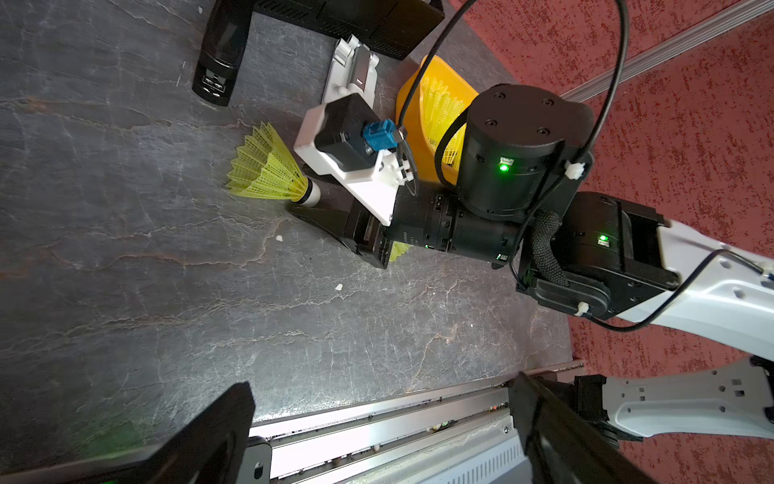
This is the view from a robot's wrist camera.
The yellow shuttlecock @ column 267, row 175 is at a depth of 21.6 centimetres.
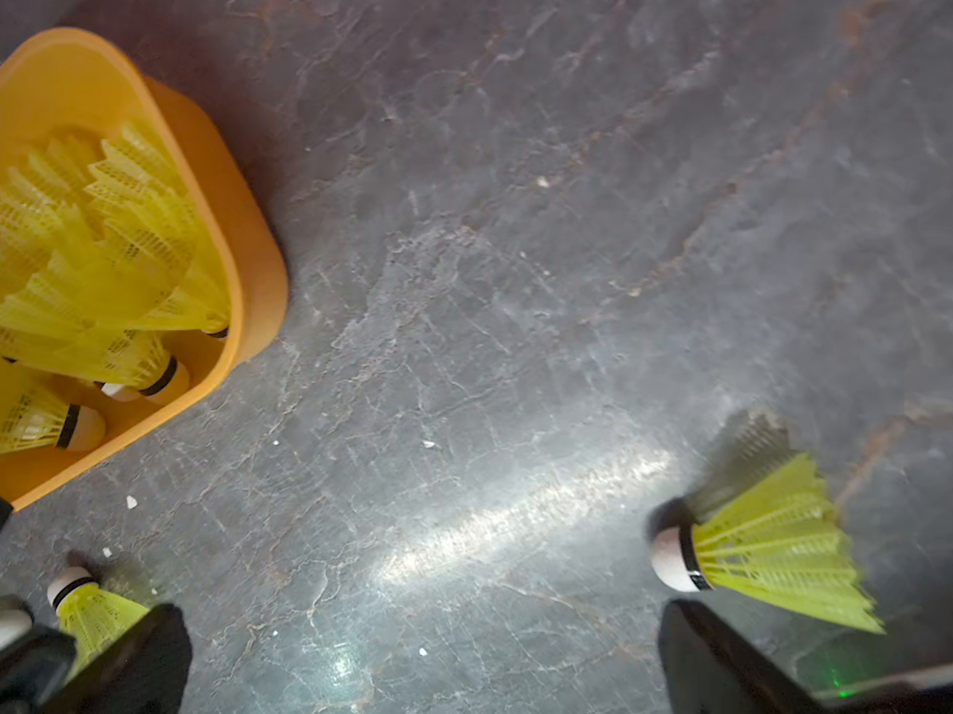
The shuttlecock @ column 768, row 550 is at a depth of 20.0 centimetres.
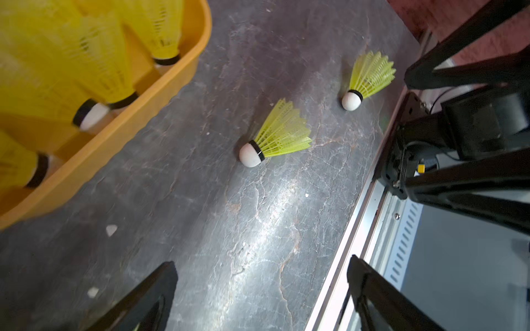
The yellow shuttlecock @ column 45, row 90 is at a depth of 13.6 centimetres.
